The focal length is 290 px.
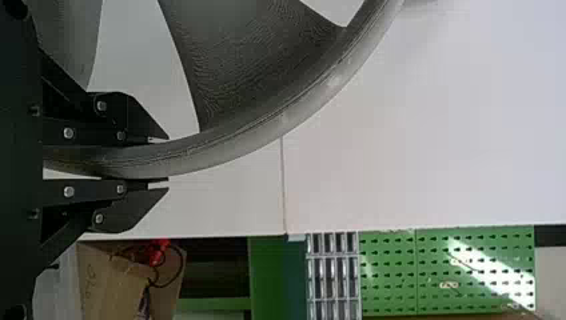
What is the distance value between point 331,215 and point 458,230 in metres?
1.126

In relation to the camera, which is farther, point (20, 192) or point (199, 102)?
point (199, 102)

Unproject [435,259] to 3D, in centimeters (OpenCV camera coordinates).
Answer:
(64.4, 41.2, 121.7)

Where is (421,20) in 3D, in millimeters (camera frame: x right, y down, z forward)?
(158, -165, 331)

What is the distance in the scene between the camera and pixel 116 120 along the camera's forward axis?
0.122 m

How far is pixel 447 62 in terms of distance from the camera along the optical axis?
1.088ft

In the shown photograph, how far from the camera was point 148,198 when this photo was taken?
13.2cm

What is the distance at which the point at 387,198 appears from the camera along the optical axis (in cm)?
33.8

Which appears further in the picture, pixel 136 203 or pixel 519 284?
pixel 519 284

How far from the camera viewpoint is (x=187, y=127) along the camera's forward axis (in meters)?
0.342

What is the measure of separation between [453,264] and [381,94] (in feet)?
3.896

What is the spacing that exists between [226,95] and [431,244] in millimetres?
1314

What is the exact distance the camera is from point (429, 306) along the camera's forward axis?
48.24 inches

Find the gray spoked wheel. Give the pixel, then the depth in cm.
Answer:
(247, 74), 14.0 cm

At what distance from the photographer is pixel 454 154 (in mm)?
334

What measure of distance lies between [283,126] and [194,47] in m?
0.064

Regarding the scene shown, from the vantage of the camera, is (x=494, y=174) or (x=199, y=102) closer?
(x=199, y=102)

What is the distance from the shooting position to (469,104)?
1.090ft
